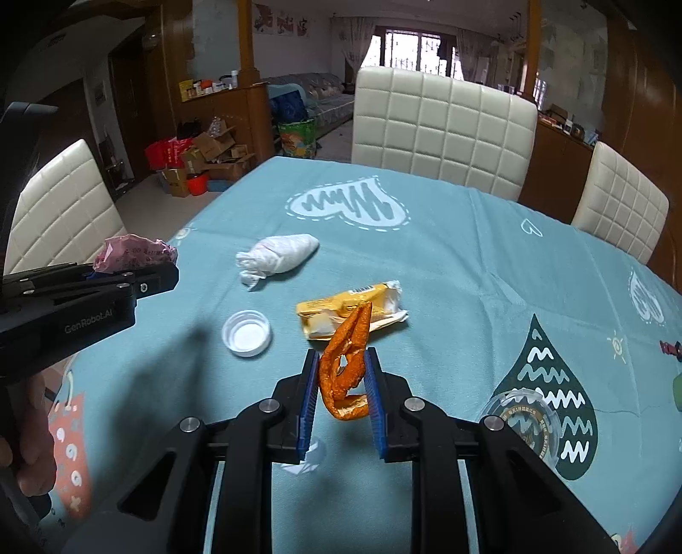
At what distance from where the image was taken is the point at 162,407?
0.16 meters

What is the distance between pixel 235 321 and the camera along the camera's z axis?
213mm

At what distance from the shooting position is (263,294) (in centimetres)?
24.2

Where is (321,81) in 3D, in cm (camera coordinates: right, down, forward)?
(-34.7, -378.6, 365.7)

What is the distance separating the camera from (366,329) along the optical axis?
12.9 cm

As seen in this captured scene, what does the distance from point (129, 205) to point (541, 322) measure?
3291 mm

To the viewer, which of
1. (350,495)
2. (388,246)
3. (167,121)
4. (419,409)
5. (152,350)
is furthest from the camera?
(167,121)

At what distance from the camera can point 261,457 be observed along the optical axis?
0.173ft

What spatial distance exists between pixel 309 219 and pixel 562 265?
0.37m

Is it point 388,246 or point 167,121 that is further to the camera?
point 167,121

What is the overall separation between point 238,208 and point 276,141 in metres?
2.35

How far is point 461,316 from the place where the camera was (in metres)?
0.23

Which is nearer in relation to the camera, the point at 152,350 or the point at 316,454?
the point at 316,454

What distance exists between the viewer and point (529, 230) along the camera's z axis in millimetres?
330

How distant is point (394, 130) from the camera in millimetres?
477

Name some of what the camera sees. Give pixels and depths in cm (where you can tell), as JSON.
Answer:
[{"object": "white wadded tissue", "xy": [276, 258], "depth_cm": 24.1}, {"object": "orange peel", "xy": [345, 370], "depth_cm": 11.2}, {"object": "white bottle cap", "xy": [247, 333], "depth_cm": 21.2}, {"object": "blue tablecloth", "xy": [468, 264], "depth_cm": 27.2}, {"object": "yellow wrapper", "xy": [331, 308], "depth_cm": 20.5}, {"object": "clear round lid", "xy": [521, 422]}]

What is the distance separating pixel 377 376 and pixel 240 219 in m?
0.31

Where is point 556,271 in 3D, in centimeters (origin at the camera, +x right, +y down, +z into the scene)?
(29.8, -2.5, 27.0)
